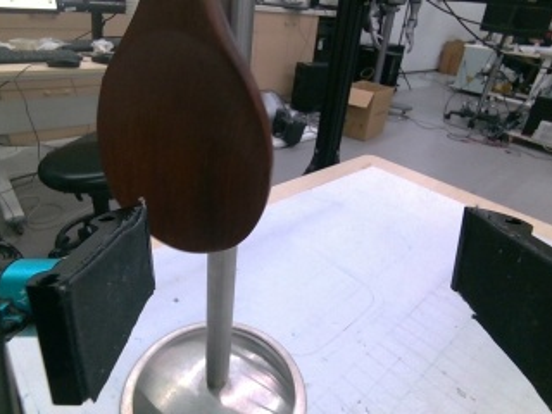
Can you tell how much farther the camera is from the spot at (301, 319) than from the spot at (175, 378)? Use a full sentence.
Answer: The camera's distance to the spot at (301, 319) is greater than its distance to the spot at (175, 378) by 8.2 cm.
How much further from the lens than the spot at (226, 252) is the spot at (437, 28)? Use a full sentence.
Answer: Relative to the camera, the spot at (437, 28) is deeper than the spot at (226, 252) by 512.3 cm.
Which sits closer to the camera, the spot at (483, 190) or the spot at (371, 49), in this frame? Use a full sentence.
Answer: Measured from the camera, the closer of the spot at (483, 190) and the spot at (371, 49) is the spot at (483, 190).
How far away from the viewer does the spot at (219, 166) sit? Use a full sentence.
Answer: The photo places the spot at (219, 166) at a depth of 13.6 cm.
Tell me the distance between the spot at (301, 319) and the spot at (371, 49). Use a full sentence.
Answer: As the crow flies, the spot at (301, 319) to the spot at (371, 49) is 427.1 cm.
